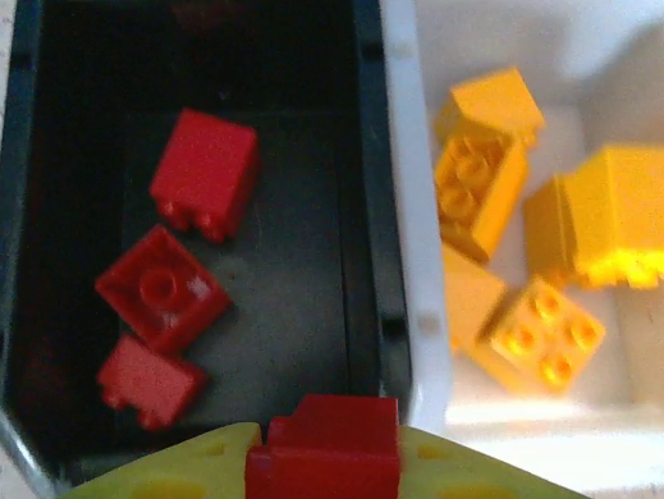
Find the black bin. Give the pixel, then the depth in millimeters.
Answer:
(374, 156), 154 millimeters

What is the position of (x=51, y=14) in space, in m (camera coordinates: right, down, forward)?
(-0.093, -0.078, 0.164)

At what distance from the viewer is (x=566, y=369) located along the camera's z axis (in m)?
0.176

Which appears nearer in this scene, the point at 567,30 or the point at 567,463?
the point at 567,463

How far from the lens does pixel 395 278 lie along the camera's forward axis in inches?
5.69

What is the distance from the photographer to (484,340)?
0.181 metres

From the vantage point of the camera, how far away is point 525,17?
189mm

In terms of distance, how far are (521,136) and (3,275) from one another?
0.193 meters

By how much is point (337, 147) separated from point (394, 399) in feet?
0.509

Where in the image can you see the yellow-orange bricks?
(623, 214)

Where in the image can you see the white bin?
[546, 457]

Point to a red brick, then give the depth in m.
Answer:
(323, 476), 0.070 m

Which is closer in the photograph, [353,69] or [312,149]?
[353,69]

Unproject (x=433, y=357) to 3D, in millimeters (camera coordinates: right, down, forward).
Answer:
(28, 30, 138)

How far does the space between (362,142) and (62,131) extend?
0.104 meters

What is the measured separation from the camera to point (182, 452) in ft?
0.249

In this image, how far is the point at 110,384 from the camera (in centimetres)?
17.4

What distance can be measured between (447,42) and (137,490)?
0.620 ft

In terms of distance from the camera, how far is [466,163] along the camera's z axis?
0.689 ft

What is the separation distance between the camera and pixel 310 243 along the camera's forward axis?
0.732ft

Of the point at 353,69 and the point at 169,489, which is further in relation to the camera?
the point at 353,69
